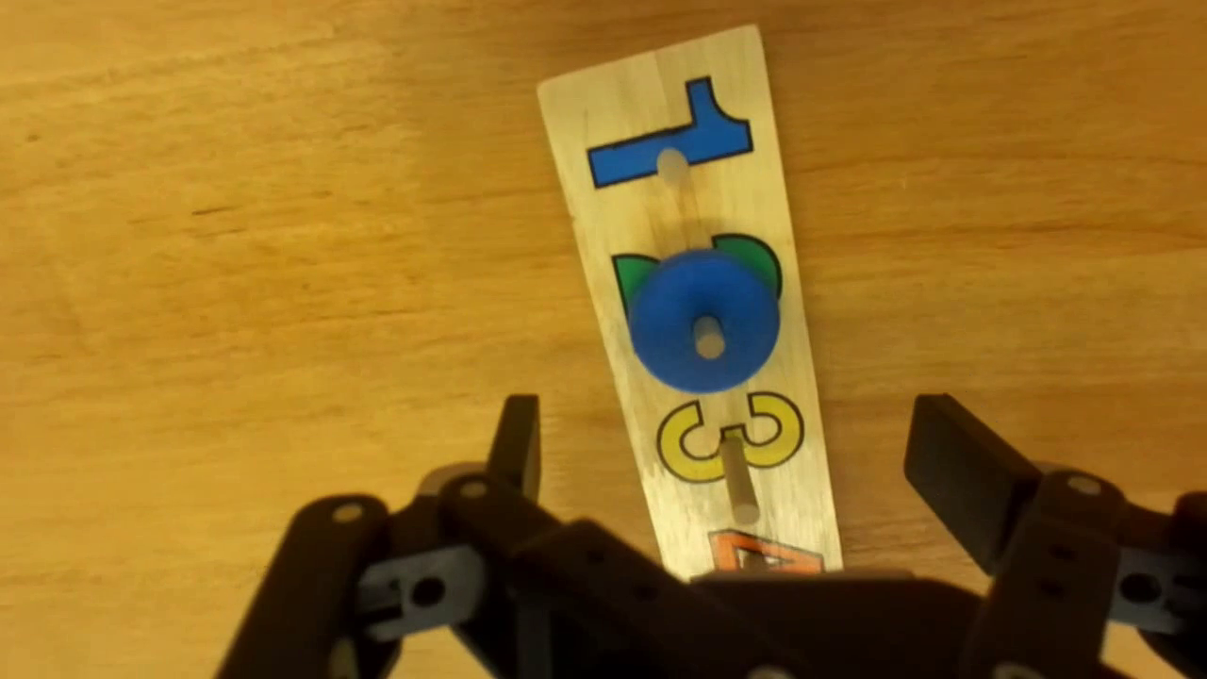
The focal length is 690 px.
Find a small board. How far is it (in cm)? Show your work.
Position in the image: (604, 104)
Opposite edges: (601, 330), (802, 296)
Span in the image = √((802 − 601)² + (330 − 296)²) = 204 px
Physical span ≈ 5.5 cm
Depth = focal length × physical span / span in the image = 690 × 5.5 / 204 = 18.6 cm
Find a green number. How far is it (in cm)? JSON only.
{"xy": [759, 254], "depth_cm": 18.3}
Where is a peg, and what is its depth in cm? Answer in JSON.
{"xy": [710, 339], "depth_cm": 17.4}
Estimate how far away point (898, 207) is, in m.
0.181
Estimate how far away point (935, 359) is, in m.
0.196
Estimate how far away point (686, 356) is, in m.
0.183
